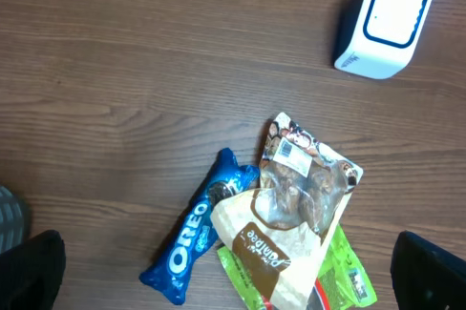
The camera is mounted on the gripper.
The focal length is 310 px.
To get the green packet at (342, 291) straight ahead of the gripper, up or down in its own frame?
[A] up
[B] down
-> B
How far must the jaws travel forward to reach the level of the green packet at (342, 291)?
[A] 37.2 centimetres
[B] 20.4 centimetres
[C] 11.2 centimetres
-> B
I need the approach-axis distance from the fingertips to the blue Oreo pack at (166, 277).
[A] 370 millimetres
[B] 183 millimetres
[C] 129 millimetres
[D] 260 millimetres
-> B
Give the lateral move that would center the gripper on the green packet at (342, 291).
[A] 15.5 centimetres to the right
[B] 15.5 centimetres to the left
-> A
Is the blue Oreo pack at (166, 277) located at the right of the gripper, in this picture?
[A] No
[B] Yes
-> A
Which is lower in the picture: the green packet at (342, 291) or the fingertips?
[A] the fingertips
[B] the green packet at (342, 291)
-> B
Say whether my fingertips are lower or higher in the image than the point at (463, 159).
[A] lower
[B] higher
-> A
